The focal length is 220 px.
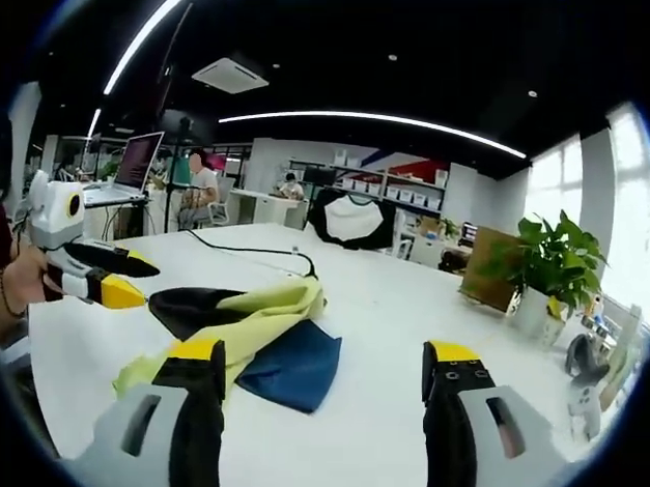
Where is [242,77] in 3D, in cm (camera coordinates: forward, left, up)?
(230.4, 118.9, 240.1)

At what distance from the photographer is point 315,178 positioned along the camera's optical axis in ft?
12.856

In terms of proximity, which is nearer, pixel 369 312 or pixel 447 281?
pixel 369 312

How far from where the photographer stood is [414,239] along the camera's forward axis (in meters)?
2.672

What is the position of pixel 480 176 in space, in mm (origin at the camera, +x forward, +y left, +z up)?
(4017, -3655, 1578)

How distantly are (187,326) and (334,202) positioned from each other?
3.442ft

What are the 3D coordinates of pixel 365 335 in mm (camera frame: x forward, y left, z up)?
(349, -70, -158)

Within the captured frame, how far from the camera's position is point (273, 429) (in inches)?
5.77

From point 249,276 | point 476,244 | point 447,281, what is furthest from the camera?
point 447,281

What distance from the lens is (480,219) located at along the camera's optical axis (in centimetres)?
406.0

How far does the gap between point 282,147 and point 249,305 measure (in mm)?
6351

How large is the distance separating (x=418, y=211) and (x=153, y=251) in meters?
4.897

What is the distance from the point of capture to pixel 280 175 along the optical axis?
5.928 m

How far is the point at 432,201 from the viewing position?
4.454m

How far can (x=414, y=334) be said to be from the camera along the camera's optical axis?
371mm

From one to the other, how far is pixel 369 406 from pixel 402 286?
479mm

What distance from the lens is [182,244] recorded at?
568 mm

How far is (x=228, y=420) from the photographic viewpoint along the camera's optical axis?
141mm

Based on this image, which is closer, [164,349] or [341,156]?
[164,349]

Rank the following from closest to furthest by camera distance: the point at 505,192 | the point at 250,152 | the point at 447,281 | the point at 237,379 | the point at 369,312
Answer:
1. the point at 237,379
2. the point at 369,312
3. the point at 447,281
4. the point at 505,192
5. the point at 250,152

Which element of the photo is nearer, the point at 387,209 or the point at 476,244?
the point at 476,244

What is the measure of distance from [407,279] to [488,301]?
320mm

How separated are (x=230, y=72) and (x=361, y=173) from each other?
3796 millimetres
